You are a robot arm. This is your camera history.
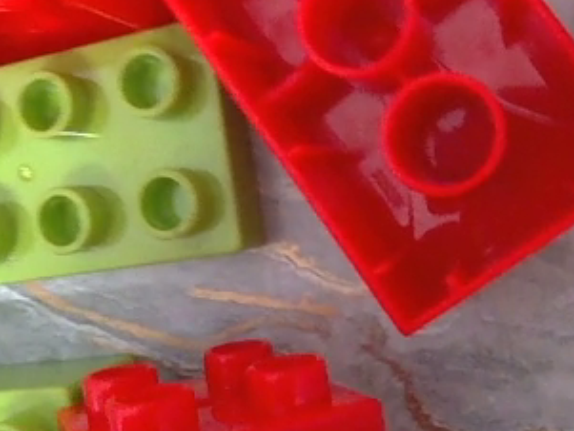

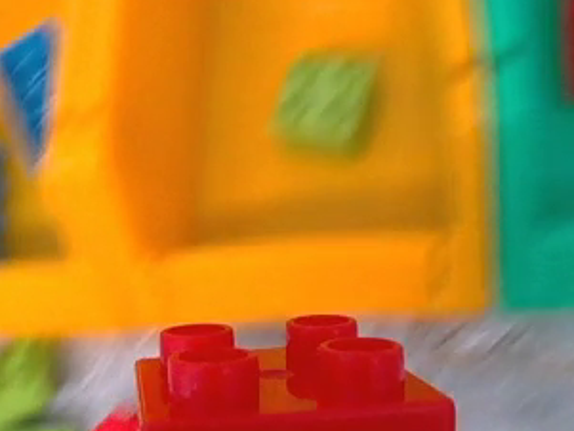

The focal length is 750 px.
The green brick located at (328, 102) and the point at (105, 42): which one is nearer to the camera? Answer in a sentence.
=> The nearer one is the point at (105, 42).
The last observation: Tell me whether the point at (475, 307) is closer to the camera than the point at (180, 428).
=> No.
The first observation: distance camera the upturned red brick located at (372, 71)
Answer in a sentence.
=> Its depth is about 3.2 inches.
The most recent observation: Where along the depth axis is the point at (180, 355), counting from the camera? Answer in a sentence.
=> It's 2.8 inches away.
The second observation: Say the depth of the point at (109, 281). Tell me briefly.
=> Close to 9.7 inches.
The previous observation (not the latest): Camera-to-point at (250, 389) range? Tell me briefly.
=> 3.3 inches, roughly.
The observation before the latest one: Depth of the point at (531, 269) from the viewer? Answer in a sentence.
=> It's about 3.9 inches away.
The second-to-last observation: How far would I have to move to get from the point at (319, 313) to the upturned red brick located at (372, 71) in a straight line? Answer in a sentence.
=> My estimate is 1.6 inches.
